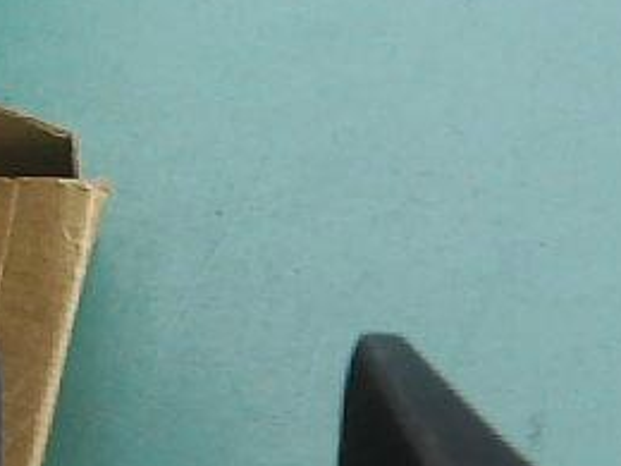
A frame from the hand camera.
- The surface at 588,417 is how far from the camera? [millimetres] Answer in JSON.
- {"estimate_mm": 394}
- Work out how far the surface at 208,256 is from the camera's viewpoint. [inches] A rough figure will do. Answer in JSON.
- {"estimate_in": 15}
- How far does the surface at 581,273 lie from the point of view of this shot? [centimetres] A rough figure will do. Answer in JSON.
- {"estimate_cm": 40}
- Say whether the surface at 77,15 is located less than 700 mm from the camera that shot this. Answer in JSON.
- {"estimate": true}
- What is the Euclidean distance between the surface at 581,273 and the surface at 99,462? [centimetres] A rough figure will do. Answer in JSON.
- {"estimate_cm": 17}
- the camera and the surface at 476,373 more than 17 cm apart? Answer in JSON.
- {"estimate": true}
